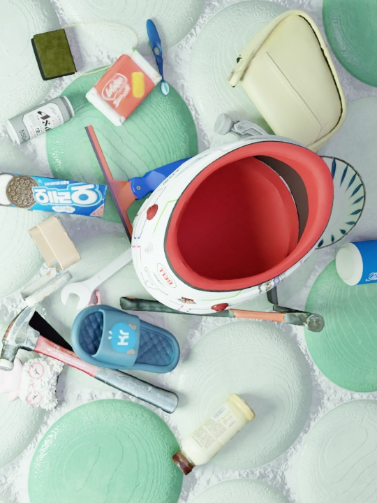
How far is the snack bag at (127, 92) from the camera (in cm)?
107.2
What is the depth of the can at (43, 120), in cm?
103.9
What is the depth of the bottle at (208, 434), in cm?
112.2
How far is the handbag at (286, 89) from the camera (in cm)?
112.1
